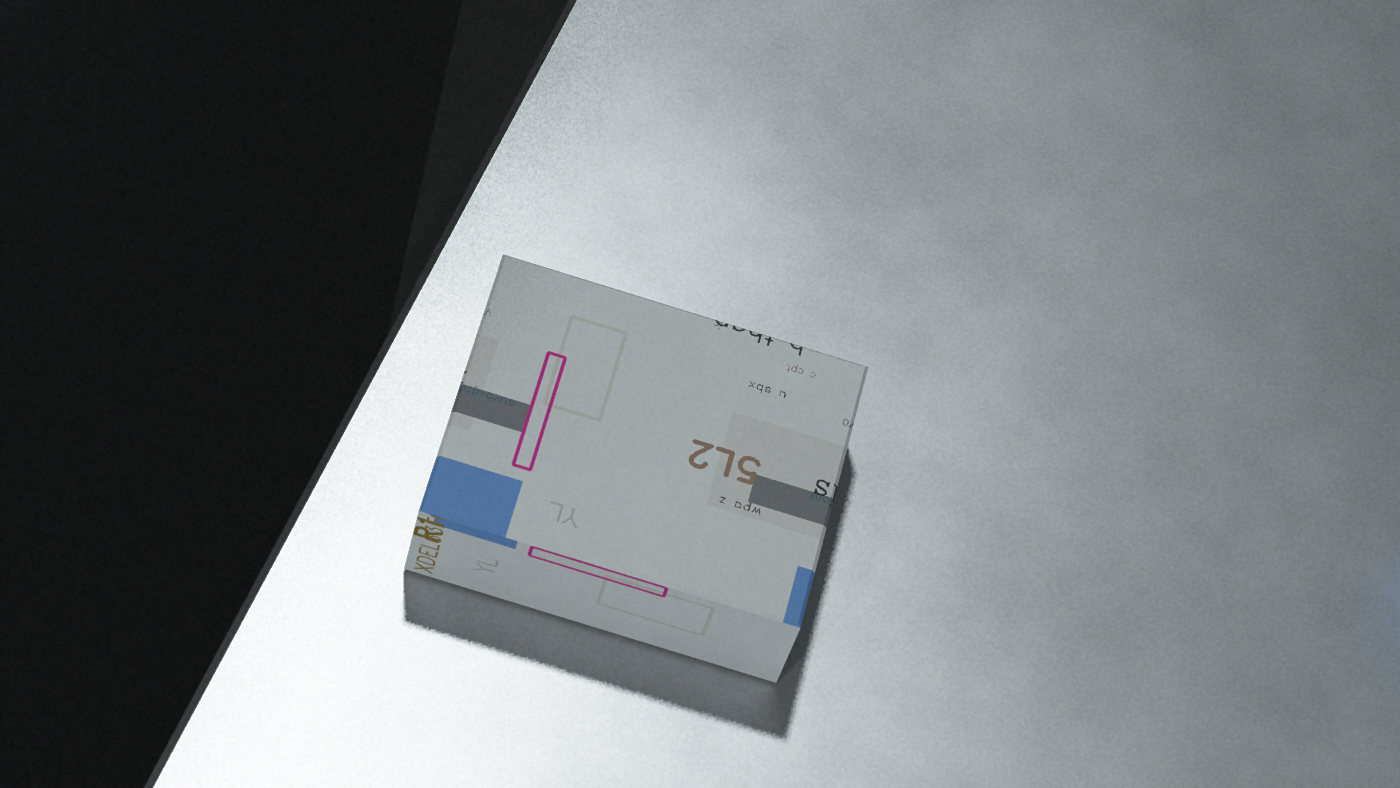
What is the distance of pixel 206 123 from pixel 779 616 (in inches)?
15.04

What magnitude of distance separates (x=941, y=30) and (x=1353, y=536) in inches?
6.19

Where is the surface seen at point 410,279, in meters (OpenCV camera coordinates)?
(-0.130, -0.051, 1.786)

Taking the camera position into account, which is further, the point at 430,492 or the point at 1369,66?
the point at 1369,66

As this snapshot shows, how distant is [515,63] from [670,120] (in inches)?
37.32

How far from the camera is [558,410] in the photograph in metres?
0.841

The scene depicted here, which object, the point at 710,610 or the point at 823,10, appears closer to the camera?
the point at 710,610

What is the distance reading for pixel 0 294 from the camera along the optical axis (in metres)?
0.991

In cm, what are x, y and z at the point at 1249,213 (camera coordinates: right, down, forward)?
(12.9, -4.2, 93.5)

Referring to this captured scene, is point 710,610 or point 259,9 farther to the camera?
point 259,9

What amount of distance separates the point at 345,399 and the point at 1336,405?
2.739 feet

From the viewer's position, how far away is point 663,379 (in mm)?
850

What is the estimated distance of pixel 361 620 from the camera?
0.837 m

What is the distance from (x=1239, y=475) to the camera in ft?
2.942

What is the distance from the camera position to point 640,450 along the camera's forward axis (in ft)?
2.754

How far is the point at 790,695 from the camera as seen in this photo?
0.847 meters

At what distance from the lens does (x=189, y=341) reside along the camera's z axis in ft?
4.179

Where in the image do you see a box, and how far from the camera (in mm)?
[638,469], 837 mm
